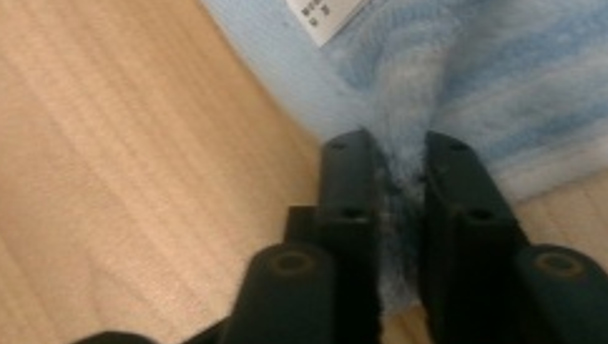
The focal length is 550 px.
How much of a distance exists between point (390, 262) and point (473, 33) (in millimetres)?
53

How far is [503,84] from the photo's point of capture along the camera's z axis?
11.2cm

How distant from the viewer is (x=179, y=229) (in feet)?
0.376

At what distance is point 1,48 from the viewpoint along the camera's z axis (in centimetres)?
11.5

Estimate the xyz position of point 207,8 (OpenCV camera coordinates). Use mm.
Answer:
(-20, -34, 114)

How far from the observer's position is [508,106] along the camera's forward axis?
112mm

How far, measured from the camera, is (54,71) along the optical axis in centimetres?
11.5

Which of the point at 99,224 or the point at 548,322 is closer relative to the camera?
the point at 548,322

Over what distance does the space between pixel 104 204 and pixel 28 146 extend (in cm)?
1.9

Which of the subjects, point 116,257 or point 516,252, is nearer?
point 516,252

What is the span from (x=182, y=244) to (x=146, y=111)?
0.093 ft

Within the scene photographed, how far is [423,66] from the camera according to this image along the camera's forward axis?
9.7 centimetres

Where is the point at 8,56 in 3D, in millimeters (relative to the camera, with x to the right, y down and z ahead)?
(-60, -24, 115)

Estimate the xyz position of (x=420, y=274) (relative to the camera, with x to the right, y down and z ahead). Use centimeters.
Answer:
(1.9, 1.7, 8.9)

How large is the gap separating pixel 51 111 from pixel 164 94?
23mm

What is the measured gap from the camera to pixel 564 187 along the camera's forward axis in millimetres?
112

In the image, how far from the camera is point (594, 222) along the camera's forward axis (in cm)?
11.2

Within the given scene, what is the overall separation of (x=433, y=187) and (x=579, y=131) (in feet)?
0.160

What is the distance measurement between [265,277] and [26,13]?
8.3 cm

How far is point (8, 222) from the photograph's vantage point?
0.378 feet

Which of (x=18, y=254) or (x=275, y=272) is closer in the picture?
(x=275, y=272)
